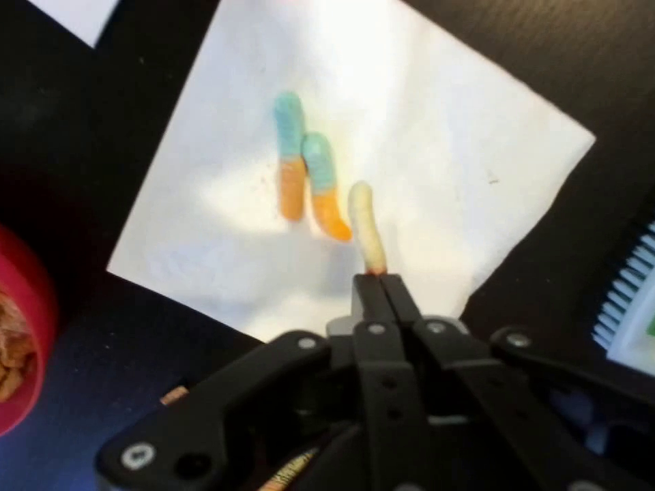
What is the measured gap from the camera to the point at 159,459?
0.082 m

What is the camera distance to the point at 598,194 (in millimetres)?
238

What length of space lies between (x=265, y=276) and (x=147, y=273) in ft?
0.194

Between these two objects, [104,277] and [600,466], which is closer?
[600,466]

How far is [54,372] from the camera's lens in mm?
267

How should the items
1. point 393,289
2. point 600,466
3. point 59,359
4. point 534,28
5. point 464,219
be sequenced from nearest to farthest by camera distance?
point 600,466 < point 393,289 < point 534,28 < point 464,219 < point 59,359

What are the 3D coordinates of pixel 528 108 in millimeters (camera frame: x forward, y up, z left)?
(219, 58, -84)

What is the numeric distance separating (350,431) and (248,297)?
16.5cm

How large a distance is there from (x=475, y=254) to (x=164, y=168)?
6.00 inches

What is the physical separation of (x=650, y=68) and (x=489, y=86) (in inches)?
2.55

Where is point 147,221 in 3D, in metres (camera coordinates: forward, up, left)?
(0.231, 0.011, 0.085)

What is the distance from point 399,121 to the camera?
218 mm

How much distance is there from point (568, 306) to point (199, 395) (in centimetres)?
22.2

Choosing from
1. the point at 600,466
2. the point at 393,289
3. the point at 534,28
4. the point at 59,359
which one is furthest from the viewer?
the point at 59,359

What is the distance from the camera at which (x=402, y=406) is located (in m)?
0.092

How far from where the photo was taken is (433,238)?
24.4 centimetres

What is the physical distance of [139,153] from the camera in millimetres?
217

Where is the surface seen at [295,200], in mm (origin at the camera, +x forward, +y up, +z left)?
(227, 20, 15)

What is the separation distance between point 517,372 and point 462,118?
140 mm

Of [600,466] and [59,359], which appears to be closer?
[600,466]

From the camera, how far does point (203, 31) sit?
19.7cm

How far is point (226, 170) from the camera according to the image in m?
0.223
